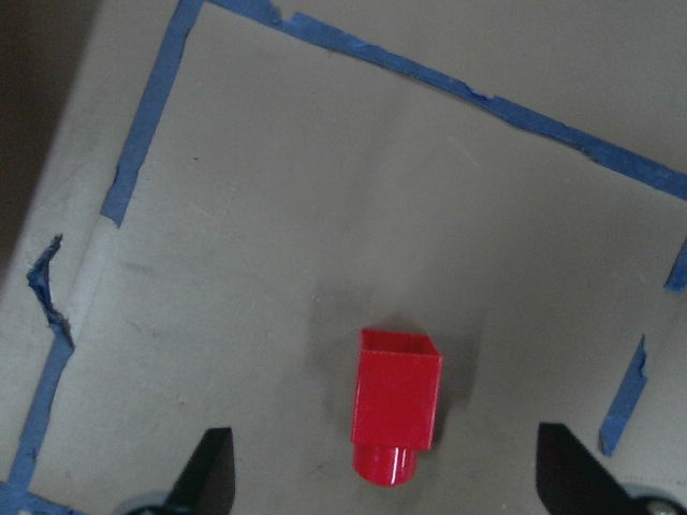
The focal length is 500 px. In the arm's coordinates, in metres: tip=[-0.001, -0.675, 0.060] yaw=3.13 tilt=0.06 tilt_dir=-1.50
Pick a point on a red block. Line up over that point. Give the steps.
Red block: at (399, 369)
Where the gripper would land: (378, 410)
Error right in the image ≈ 0.008 m
Error up in the image ≈ 0.016 m
Image right, in the arm's axes = (cos(yaw), sin(yaw)) = (cos(3.13), sin(3.13)) = (-1.000, 0.012)
Image up, in the arm's axes = (-sin(yaw), cos(yaw)) = (-0.012, -1.000)
Move = error right · image right + error up · image up = 0.008 · (-1.000, 0.012) + 0.016 · (-0.012, -1.000) = (-0.008, -0.016) m
Goal = tip + move = (-0.001, -0.675) + (-0.008, -0.016) = (-0.009, -0.691) m
Length of the move = √((-0.008)² + (-0.016)²) = 0.018 m
Lined up to begin with (within 0.02 m)? 0.018 < 0.02, so yes
